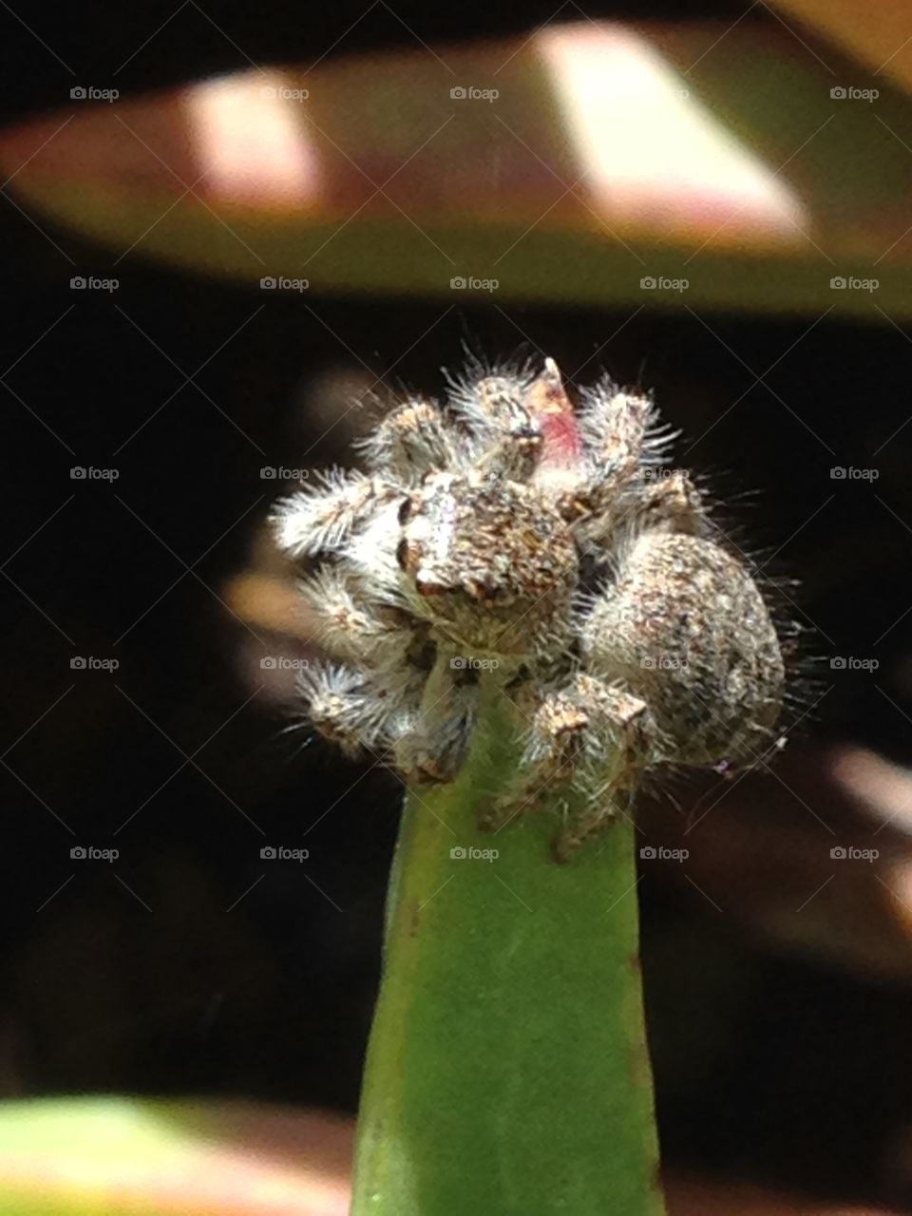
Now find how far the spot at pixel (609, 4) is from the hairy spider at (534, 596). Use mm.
19 mm
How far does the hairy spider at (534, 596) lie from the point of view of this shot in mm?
40 mm
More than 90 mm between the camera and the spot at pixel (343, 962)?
no
